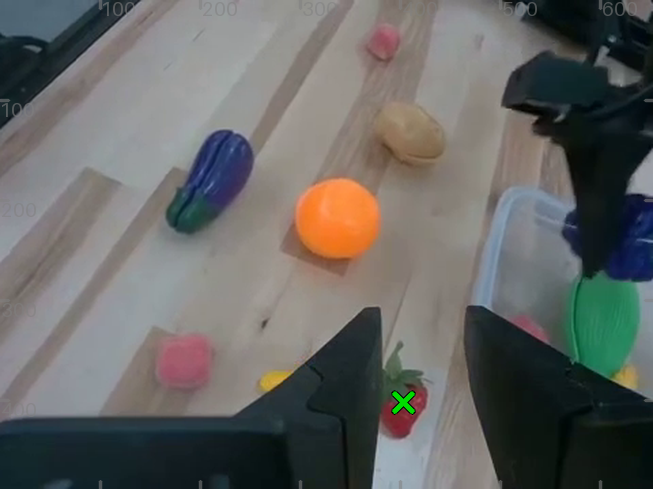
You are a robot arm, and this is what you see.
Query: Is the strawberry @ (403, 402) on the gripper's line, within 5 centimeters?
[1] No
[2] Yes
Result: [1]
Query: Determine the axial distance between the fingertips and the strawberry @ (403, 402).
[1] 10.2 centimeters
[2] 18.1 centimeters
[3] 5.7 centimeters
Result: [1]
